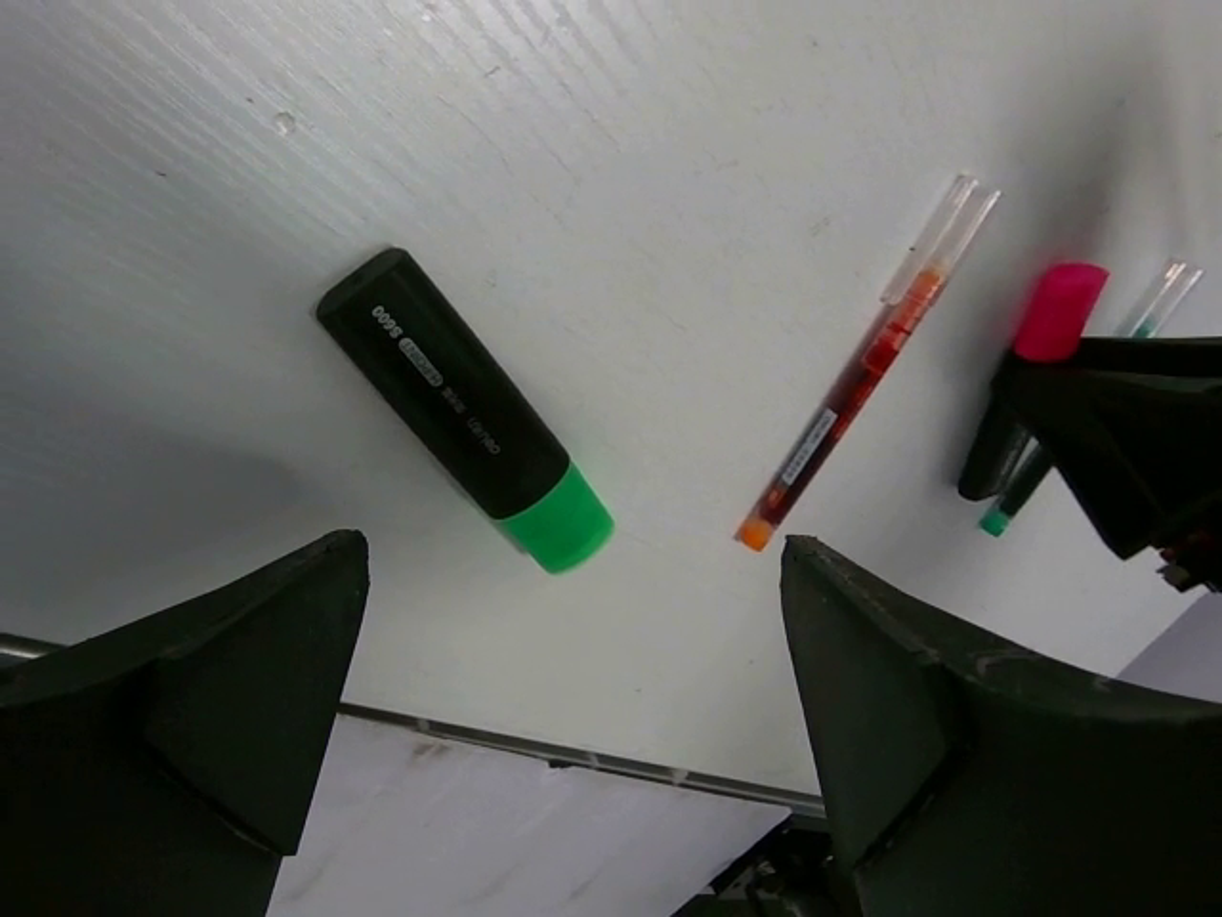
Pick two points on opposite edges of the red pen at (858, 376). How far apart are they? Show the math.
True size ~ 14.2 cm
Edge pixels: (750, 548), (981, 185)
Size in the image = sqrt((981 - 750)**2 + (548 - 185)**2) = 430 px
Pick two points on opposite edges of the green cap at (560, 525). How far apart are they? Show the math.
True size ~ 2.4 cm
Edge pixels: (528, 550), (596, 498)
Size in the image = sqrt((596 - 528)**2 + (550 - 498)**2) = 86 px
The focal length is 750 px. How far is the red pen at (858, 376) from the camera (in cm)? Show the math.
Depth = focal length * true size / size in the image = 750 * 14.2 / 430 = 24.8 cm
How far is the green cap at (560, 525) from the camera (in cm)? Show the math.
Depth = focal length * true size / size in the image = 750 * 2.4 / 86 = 20.9 cm
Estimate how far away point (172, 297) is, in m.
0.148
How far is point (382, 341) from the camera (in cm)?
16.0
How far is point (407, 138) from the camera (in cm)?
15.1
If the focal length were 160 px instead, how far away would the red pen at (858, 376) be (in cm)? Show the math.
Depth = focal length * true size / size in the image = 160 * 14.2 / 430 = 5.3 cm
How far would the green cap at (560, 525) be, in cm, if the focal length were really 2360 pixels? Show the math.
Depth = focal length * true size / size in the image = 2360 * 2.4 / 86 = 65.9 cm
